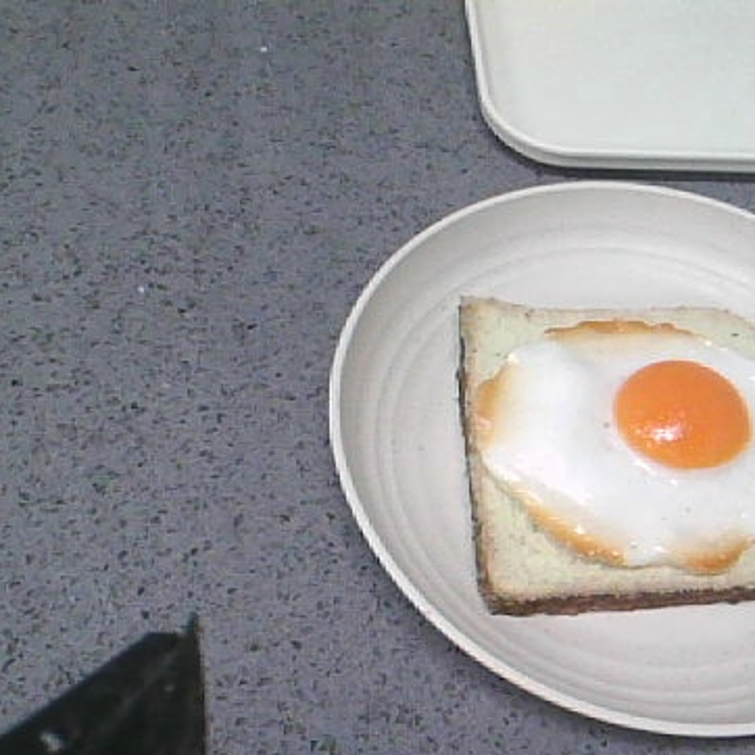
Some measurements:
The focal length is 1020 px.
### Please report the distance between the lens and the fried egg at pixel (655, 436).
304 millimeters

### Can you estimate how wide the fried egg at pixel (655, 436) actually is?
90 millimeters

